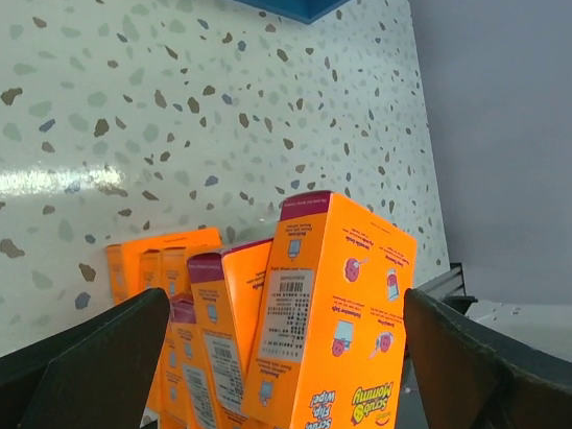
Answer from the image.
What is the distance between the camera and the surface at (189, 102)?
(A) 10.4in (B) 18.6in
B
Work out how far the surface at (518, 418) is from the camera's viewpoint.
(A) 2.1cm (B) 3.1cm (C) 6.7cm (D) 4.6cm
C
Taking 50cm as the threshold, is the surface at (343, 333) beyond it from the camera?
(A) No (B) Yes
A
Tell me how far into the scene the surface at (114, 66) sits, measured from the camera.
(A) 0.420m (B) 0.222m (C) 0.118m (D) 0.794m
A
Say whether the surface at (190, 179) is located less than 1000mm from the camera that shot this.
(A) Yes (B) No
A
